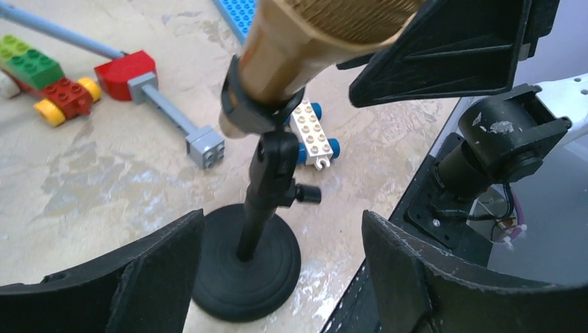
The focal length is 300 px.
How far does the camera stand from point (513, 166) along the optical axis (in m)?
0.30

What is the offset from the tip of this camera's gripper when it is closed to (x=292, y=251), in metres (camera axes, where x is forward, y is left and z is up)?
(0.153, -0.001, -0.059)

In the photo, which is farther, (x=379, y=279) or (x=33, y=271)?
(x=33, y=271)

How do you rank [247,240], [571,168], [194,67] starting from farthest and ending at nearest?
[571,168] → [194,67] → [247,240]

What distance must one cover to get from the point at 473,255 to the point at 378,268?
0.30m

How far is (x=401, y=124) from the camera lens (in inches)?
18.52

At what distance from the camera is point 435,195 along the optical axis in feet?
1.27

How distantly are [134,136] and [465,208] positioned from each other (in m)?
0.42

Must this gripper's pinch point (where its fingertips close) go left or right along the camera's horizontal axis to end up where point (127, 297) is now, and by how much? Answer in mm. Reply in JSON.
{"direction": "left", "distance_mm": 39}

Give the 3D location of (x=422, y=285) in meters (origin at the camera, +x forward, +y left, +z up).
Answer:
(0.080, -0.034, -0.032)

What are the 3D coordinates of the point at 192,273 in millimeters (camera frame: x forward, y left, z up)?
(130, 47, -46)

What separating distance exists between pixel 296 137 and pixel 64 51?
1.341ft

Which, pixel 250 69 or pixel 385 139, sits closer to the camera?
pixel 250 69

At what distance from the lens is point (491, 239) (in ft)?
1.23

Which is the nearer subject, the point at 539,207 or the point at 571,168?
the point at 539,207

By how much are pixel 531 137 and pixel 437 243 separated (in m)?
0.15

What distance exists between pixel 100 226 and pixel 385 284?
10.94 inches

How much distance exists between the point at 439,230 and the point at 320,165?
165mm

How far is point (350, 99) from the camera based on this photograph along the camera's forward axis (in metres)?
0.17

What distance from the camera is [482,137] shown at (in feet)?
1.02

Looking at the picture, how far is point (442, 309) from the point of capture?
0.227 ft

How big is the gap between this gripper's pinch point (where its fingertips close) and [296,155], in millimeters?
32

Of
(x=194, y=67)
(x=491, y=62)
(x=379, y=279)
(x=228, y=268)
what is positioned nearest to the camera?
(x=379, y=279)

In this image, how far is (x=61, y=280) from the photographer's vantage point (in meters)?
0.07

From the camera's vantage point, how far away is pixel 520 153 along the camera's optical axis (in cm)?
29.2

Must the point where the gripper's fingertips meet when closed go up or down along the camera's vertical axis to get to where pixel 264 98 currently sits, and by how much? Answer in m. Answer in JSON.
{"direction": "up", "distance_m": 0.058}

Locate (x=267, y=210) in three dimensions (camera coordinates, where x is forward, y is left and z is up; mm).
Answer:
(187, 20, -26)
